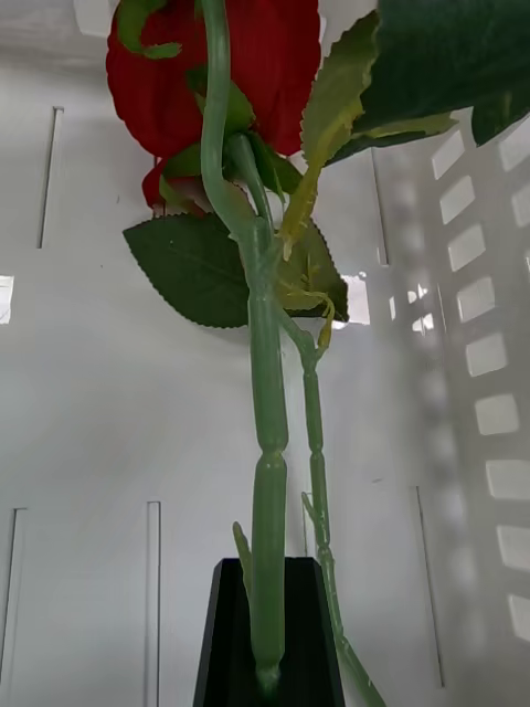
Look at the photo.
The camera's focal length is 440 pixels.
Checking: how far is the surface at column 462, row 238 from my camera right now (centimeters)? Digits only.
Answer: 19.3
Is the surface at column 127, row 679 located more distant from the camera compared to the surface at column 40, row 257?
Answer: nope
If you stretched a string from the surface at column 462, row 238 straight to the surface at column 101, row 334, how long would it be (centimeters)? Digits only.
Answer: 16.3
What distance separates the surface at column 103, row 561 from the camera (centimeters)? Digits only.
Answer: 15.8
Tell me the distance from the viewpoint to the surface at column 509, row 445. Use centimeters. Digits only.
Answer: 16.5
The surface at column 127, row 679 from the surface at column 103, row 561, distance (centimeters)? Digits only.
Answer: 3.9
